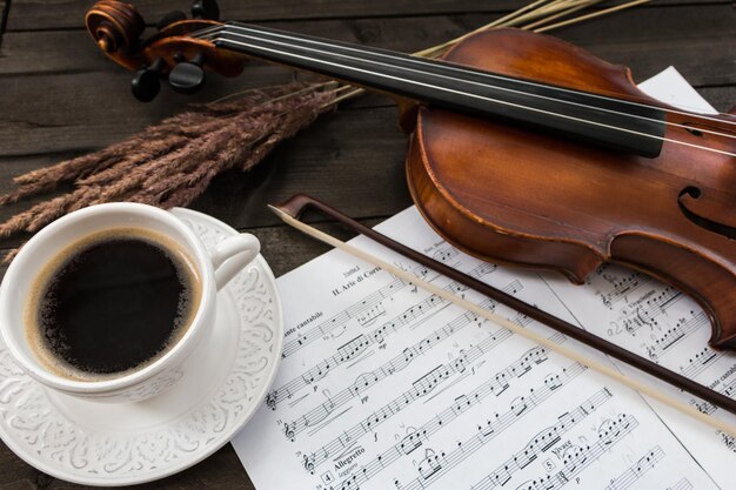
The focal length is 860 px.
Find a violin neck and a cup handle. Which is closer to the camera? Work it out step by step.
Violin neck: pixel (460, 86), depth ≈ 44.8 cm
Cup handle: pixel (233, 256), depth ≈ 39.3 cm
Comparison: 39.3 < 44.8
Answer: cup handle
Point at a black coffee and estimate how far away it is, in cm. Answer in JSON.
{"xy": [113, 304], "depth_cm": 39.1}
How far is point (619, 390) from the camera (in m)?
0.442
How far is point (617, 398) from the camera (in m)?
0.440
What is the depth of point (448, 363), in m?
0.444
